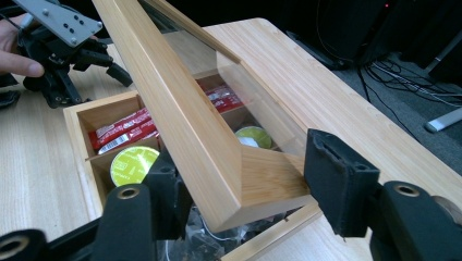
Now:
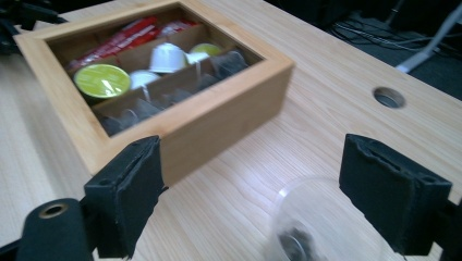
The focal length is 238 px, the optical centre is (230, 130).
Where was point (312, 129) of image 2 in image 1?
[355, 245]
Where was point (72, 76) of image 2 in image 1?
[107, 157]
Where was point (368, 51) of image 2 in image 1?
[403, 98]
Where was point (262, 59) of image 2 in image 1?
hidden
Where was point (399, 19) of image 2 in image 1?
[441, 69]
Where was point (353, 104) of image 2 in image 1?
hidden
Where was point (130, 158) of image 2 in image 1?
on the gripper
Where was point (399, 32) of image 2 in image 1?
[438, 82]
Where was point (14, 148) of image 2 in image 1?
[32, 215]
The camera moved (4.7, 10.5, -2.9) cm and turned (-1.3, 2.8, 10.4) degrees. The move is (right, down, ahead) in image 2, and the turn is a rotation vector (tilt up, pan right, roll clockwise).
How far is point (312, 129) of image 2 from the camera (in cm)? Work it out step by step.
In image 1: (355, 245)
Lens distortion: small
With the camera's turn undone = (355, 245) rotated by (1.3, -2.8, -10.4) degrees = (357, 213)
Shift in y = 213 - 129 = 84 px
Pixels from centre = 213 - 130 = 83 px
Depth = (focal length × move down - pixels from centre × move ahead) / shift = (238 × 10.5 - 83 × (-2.9)) / 84 = (2499 - (-240.7)) / 84 = 2739.7 / 84 = 32.6 cm
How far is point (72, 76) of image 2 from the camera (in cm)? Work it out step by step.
In image 1: (107, 157)
Lens distortion: small
With the camera's turn undone = (107, 157) rotated by (1.3, -2.8, -10.4) degrees = (99, 176)
Shift in y = 176 - 76 = 100 px
Pixels from centre = 176 - 130 = 46 px
Depth = (focal length × move down - pixels from centre × move ahead) / shift = (238 × 10.5 - 46 × (-2.9)) / 100 = (2499 - (-133.4)) / 100 = 2632.4 / 100 = 26.3 cm
